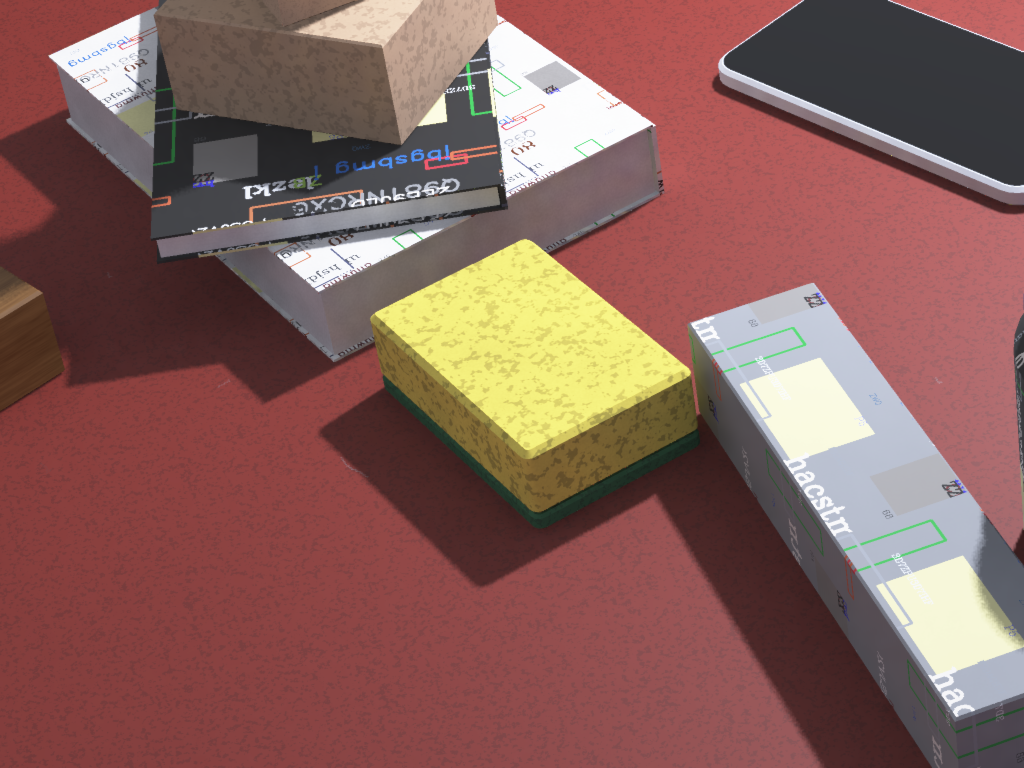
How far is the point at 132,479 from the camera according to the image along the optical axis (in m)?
1.07

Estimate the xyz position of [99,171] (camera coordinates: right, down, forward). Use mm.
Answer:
(-156, -80, 1220)

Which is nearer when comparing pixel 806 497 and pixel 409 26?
pixel 806 497

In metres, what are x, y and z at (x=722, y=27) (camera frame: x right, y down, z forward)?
(0.080, -0.136, 1.237)

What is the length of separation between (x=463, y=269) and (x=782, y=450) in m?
0.15

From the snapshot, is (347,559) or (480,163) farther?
(480,163)

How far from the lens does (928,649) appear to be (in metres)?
0.90

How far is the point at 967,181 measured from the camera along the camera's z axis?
1.13 metres

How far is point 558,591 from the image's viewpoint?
100.1cm

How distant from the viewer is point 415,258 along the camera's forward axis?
1108 mm

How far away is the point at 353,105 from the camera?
1.13 m

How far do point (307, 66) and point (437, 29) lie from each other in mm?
49

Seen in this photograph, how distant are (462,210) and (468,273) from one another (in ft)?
0.12

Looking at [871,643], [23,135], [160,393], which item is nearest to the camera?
[871,643]

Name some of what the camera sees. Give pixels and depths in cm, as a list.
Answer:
- sponge (536, 382): 103.1 cm

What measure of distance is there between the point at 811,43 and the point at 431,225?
0.602 feet

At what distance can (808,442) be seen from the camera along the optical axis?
38.60 inches

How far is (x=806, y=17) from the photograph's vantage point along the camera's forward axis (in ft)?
4.00
